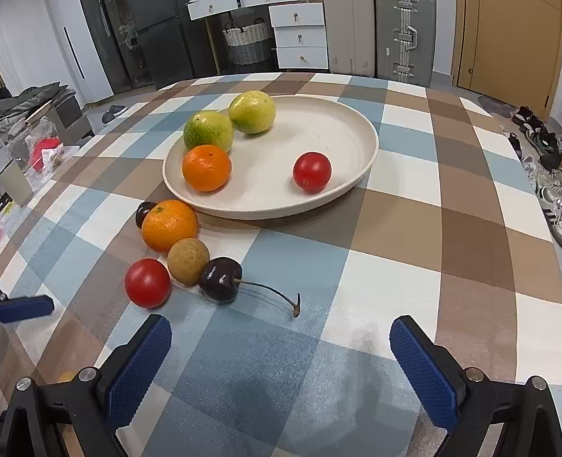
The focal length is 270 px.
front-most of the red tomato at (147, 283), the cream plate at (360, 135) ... The red tomato.
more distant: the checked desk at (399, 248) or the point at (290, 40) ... The point at (290, 40).
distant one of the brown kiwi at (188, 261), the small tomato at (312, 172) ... The small tomato.
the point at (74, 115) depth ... 50 inches.
